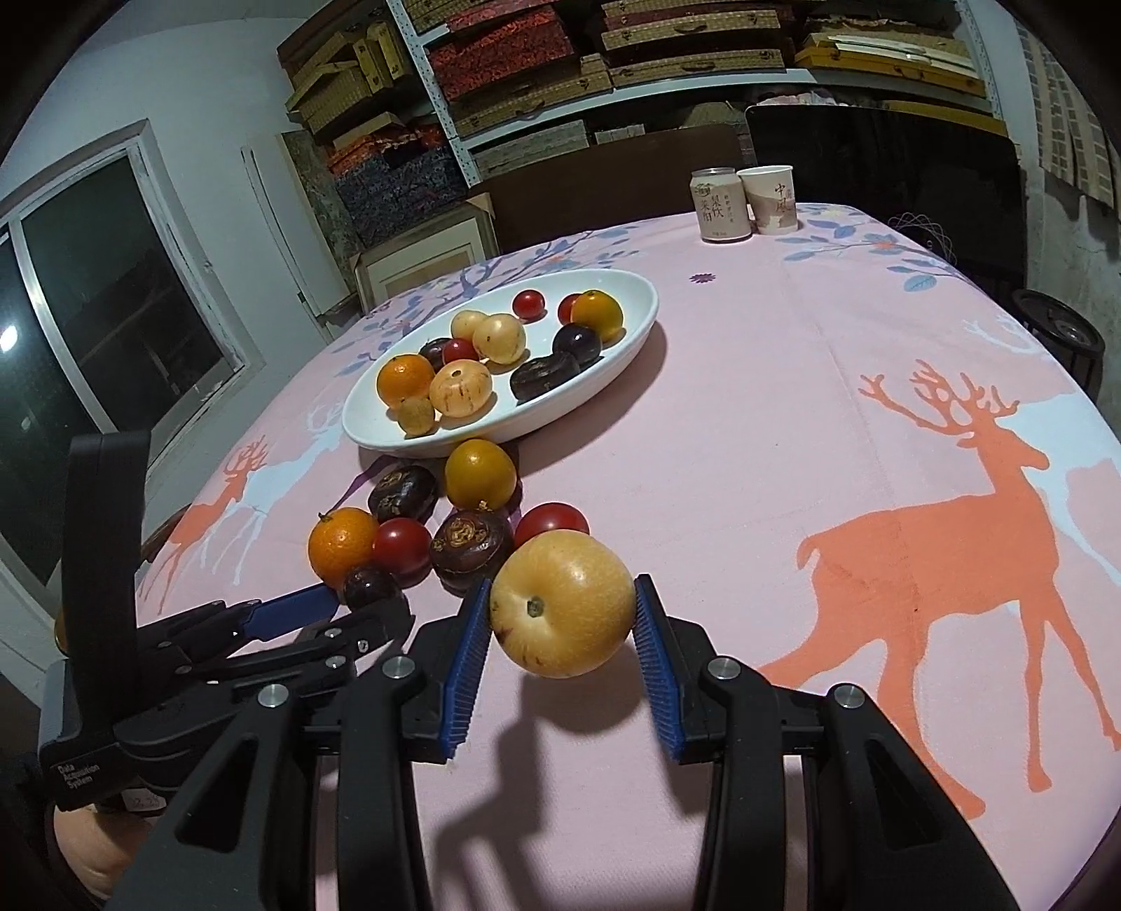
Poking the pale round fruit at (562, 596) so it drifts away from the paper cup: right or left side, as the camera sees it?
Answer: right
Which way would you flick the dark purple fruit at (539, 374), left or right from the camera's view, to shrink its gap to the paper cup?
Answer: right
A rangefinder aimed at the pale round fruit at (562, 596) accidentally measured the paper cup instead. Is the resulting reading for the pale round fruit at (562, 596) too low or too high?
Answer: too high
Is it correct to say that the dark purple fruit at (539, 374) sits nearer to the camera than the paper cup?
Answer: yes
